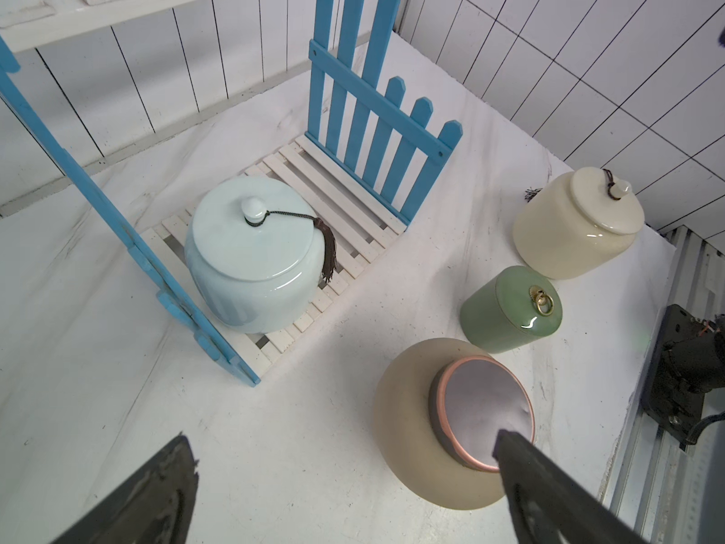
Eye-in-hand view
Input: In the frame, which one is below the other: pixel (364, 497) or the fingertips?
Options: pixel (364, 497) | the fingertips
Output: pixel (364, 497)
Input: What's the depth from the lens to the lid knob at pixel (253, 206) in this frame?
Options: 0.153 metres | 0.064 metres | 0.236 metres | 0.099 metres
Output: 0.236 metres
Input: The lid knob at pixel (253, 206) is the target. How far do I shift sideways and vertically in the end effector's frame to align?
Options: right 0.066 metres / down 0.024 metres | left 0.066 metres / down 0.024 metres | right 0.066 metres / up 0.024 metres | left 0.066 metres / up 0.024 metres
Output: left 0.066 metres / up 0.024 metres
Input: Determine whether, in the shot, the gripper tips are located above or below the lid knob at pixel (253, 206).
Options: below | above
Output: below
